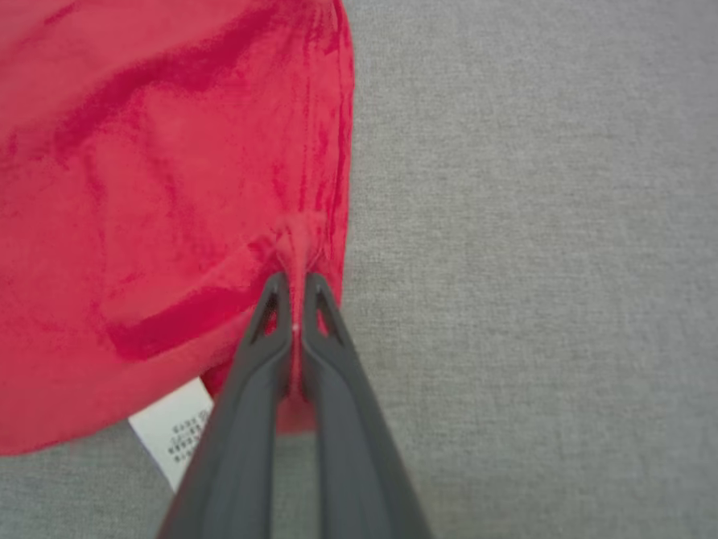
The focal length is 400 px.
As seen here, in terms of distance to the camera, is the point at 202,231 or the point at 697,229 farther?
the point at 697,229

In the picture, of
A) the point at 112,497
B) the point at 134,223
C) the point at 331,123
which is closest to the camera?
the point at 112,497

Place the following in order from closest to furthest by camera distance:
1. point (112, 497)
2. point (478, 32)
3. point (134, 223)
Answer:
point (112, 497)
point (134, 223)
point (478, 32)

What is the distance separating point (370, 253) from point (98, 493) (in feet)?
0.462

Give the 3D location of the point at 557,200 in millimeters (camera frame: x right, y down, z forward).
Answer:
(85, -30, 182)

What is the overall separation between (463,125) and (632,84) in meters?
0.093

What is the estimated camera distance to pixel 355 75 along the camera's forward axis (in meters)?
0.199

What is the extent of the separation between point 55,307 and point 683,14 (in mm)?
361

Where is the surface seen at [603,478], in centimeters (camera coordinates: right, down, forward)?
(8.6, 7.4, 15.0)

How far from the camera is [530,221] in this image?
0.178 meters

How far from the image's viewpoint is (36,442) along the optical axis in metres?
0.133

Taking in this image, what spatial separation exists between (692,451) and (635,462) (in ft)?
0.073

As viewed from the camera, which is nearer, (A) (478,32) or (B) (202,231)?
(B) (202,231)

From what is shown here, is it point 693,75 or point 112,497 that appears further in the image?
point 693,75

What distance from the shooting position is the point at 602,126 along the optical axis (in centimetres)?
19.9

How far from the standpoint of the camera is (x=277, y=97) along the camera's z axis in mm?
185

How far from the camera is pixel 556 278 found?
0.560 feet

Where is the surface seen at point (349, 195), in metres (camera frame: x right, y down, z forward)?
(-0.004, -0.033, 0.174)

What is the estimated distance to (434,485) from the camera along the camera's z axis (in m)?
0.145

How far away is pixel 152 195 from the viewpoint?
163 millimetres

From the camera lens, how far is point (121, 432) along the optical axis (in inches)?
5.52

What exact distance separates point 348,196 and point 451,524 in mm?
130

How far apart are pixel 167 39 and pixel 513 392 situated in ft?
0.745
